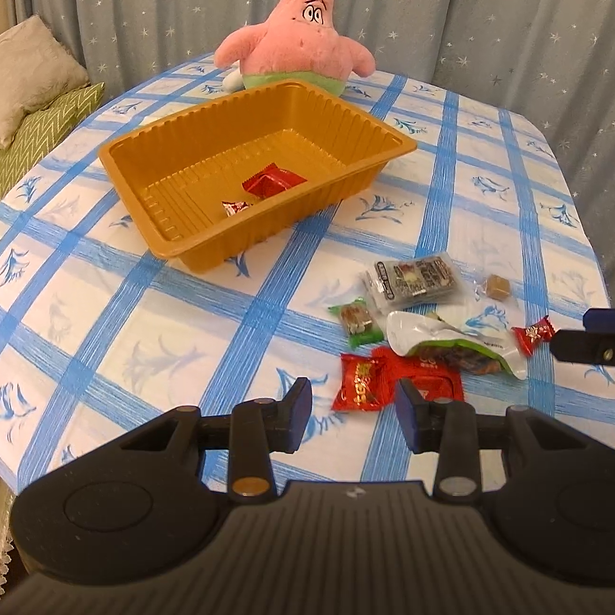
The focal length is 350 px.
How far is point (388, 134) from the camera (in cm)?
34.5
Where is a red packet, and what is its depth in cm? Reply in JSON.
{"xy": [272, 182], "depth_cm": 31.7}
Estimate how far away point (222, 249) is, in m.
0.27
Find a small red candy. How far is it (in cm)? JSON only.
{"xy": [534, 333], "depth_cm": 27.2}
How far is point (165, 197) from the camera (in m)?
0.33
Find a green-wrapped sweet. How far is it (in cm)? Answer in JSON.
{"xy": [357, 319], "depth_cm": 25.9}
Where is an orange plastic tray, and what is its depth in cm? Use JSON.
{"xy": [127, 156], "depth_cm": 29.7}
